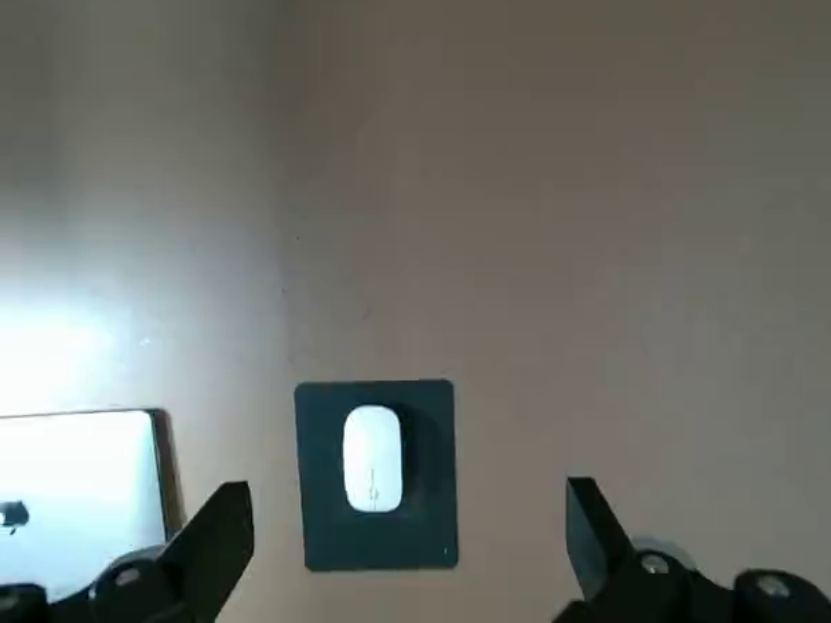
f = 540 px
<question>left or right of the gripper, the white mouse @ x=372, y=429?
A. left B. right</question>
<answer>A</answer>
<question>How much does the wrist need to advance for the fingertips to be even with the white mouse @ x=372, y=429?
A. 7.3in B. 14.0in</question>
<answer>B</answer>
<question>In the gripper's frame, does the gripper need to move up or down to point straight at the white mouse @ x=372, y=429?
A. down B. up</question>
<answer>A</answer>
